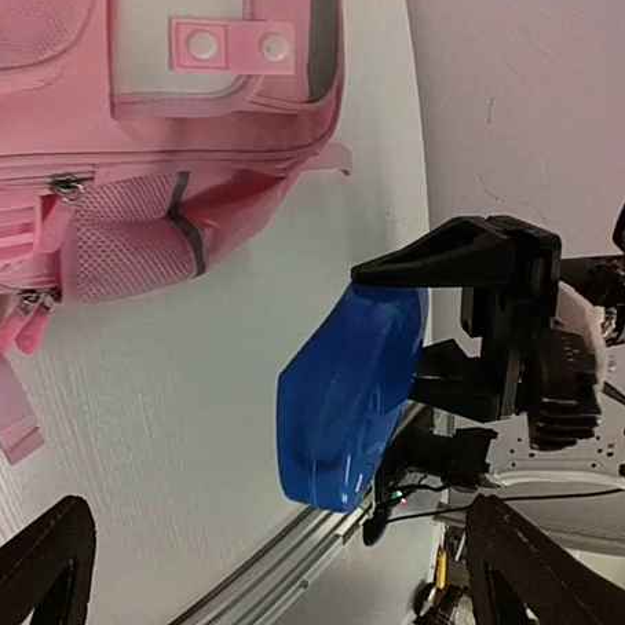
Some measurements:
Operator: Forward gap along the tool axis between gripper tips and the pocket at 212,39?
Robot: 14.9 centimeters from the fingertips.
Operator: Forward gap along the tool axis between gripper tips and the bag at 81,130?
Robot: 12.4 centimeters from the fingertips.
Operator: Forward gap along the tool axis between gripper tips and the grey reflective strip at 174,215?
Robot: 20.0 centimeters from the fingertips.
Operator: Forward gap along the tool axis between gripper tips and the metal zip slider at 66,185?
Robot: 12.2 centimeters from the fingertips.
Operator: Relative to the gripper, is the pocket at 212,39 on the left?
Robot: yes
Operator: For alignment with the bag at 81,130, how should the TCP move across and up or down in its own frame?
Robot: It's 8.6 centimeters to the left and 7.0 centimeters up.
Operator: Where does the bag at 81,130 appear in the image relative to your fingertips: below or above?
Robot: The bag at 81,130 appears above the fingertips in the image.
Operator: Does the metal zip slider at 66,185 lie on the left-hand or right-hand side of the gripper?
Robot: Going by the photo, left.
